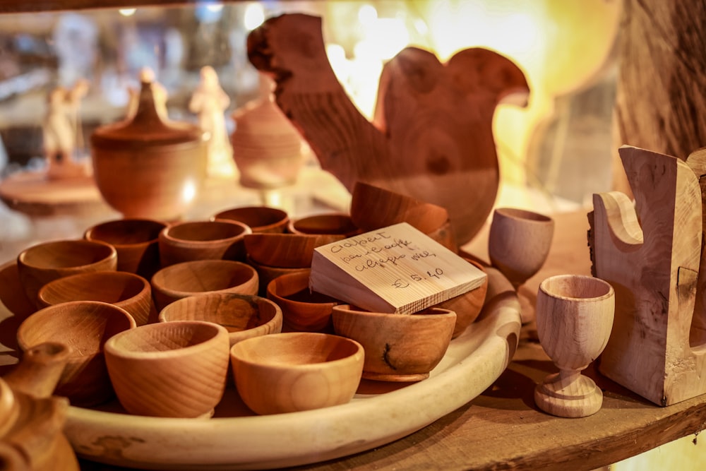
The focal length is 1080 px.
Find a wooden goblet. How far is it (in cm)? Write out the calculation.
Pixel: (572, 341)
Edges: (567, 416), (578, 275)
Size in pixels = √((578 − 567)² + (416 − 275)²) = 141 px
True size ≈ 9.1 cm
Distance = focal length × true size ÷ size in pixels = 1080 × 9.1 ÷ 141 = 69.7 cm
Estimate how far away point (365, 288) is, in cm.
70.5
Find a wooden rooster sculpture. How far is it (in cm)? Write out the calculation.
Pixel: (406, 117)
Edges: (249, 54), (497, 159)
Size in pixels = √((497 − 249)² + (159 − 54)²) = 269 px
True size ≈ 22.6 cm
Distance = focal length × true size ÷ size in pixels = 1080 × 22.6 ÷ 269 = 90.7 cm
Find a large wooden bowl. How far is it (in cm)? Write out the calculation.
Pixel: (296, 371)
Edges: (233, 374), (361, 367)
Size in pixels = √((361 − 233)² + (374 − 367)²) = 128 px
True size ≈ 7.7 cm
Distance = focal length × true size ÷ size in pixels = 1080 × 7.7 ÷ 128 = 65.0 cm
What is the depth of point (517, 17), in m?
1.496
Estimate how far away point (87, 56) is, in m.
1.398
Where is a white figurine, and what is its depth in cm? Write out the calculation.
Pixel: (214, 122)
Edges: (204, 67), (224, 176)
Size in pixels = √((224 − 204)² + (176 − 67)²) = 111 px
True size ≈ 13.5 cm
Distance = focal length × true size ÷ size in pixels = 1080 × 13.5 ÷ 111 = 131.4 cm
